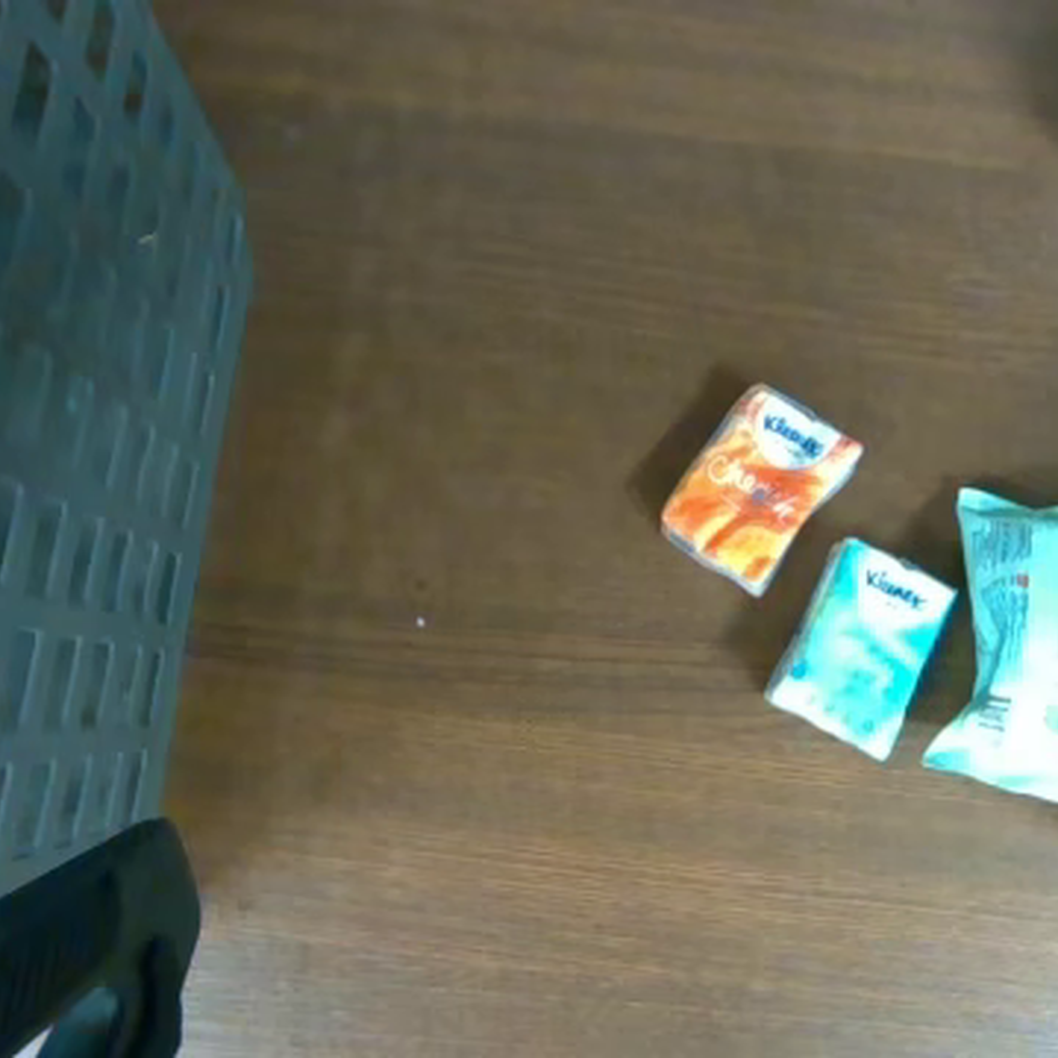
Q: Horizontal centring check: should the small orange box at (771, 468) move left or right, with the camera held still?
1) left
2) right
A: 1) left
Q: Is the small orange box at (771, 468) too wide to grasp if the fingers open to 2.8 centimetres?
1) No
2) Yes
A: 2) Yes
